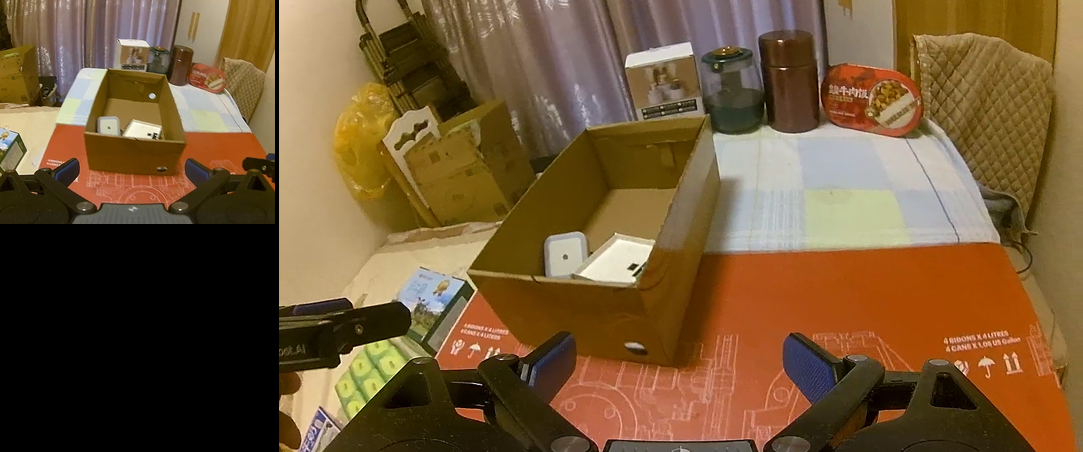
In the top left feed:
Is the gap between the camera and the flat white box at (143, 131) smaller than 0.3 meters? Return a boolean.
false

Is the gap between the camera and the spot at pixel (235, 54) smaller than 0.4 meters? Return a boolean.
false

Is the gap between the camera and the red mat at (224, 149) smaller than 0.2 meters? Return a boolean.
false

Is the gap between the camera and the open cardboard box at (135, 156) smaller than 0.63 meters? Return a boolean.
true

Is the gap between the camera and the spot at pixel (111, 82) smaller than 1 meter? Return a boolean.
true

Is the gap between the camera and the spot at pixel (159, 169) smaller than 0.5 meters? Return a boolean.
true

